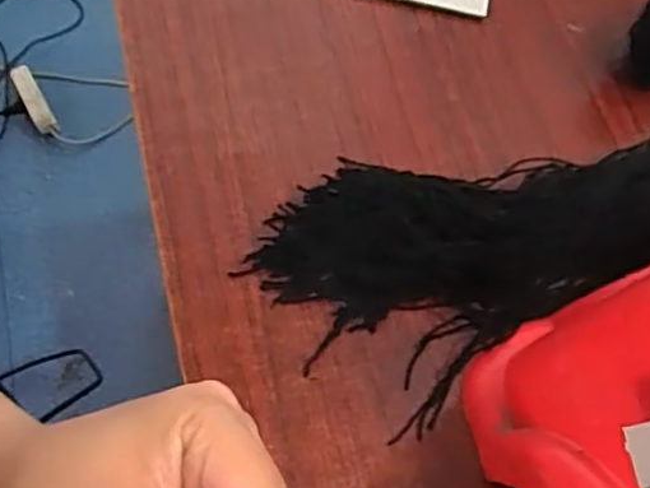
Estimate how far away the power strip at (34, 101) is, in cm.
132.5
